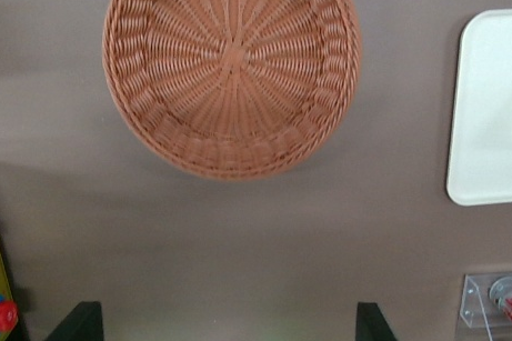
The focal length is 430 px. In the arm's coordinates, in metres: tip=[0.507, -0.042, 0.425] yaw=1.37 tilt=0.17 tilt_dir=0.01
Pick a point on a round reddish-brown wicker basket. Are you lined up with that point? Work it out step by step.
Round reddish-brown wicker basket: pixel (233, 37)
Going straight down, the gripper lands at: (241, 107)
Gap right in the picture ≈ -0.006 m
Gap up in the picture ≈ 0.086 m
Picture right, in the arm's axes = (cos(yaw), sin(yaw)) = (cos(1.37), sin(1.37)) = (0.199, 0.980)
Picture up, in the arm's axes = (-sin(yaw), cos(yaw)) = (-0.980, 0.199)
Move = gap right × picture right + gap up × picture up = -0.006 × (0.199, 0.980) + 0.086 × (-0.980, 0.199) = (-0.085, 0.011) m
Target = tip + move = (0.507, -0.042) + (-0.085, 0.011) = (0.422, -0.031) m
Length of the move = √((-0.085)² + 0.011²) = 0.086 m
Lined up (within 0.02 m)? 0.086 ≥ 0.02, so no
